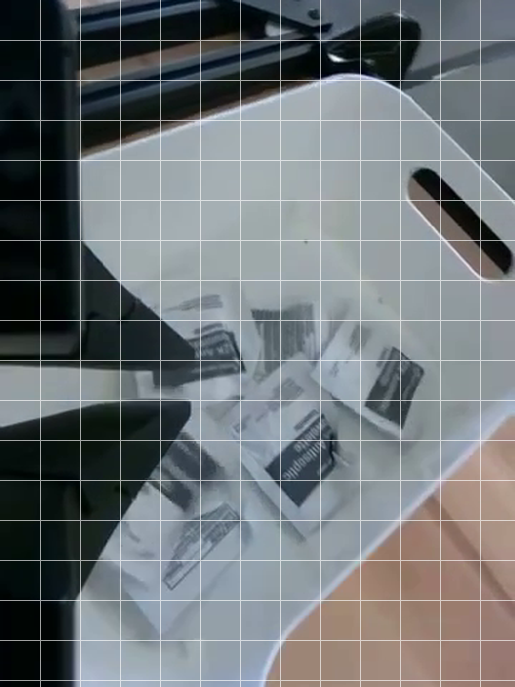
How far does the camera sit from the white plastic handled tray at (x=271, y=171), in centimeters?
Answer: 18.8 centimeters
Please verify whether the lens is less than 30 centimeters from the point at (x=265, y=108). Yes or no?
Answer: Yes
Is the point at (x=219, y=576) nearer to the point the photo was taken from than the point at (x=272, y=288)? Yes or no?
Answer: Yes
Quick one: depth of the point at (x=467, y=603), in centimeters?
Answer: 18.2 centimeters
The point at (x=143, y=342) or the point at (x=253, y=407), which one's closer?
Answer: The point at (x=143, y=342)
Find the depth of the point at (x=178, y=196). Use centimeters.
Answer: 16.3 centimeters
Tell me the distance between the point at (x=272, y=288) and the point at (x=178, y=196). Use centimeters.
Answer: 6.2 centimeters
